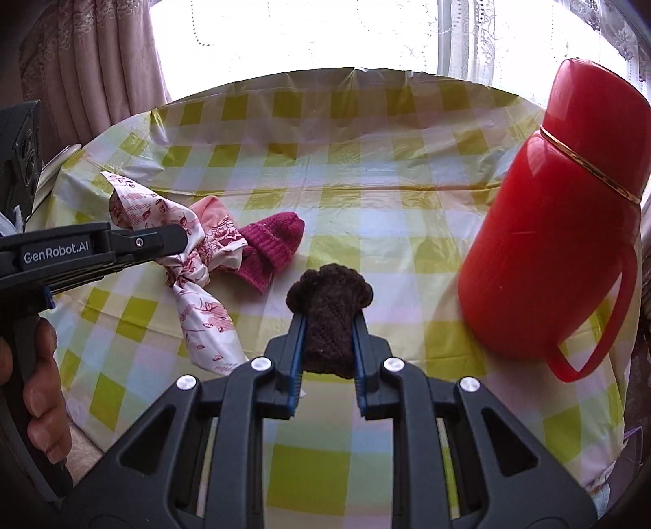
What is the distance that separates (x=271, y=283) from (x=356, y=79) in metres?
0.392

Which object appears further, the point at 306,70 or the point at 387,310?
the point at 306,70

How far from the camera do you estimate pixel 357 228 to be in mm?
298

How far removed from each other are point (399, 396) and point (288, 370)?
0.122 ft

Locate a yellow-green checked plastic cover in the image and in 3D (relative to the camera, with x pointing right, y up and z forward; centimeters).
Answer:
[366,195], at (5.2, 8.2, 34.3)

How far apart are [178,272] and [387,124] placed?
41.6cm

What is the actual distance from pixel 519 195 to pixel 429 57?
0.532 meters

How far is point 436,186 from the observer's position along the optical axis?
34.0 cm

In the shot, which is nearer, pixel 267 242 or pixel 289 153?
pixel 267 242

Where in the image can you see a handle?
(628, 288)

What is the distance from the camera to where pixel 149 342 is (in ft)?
0.665

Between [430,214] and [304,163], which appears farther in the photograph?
[304,163]

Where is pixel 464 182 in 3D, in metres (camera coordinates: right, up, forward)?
(0.207, 0.109, 0.333)

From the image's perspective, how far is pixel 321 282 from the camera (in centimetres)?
10.9

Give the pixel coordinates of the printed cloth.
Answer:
(204, 313)

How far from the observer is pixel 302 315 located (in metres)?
0.108

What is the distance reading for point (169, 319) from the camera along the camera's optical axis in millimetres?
222

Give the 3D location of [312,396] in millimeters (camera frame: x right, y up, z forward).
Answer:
(-13, -109, 168)

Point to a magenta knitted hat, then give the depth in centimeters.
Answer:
(272, 244), 23.4 centimeters

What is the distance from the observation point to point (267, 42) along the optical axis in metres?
0.412

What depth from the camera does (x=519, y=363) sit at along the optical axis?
0.523 feet
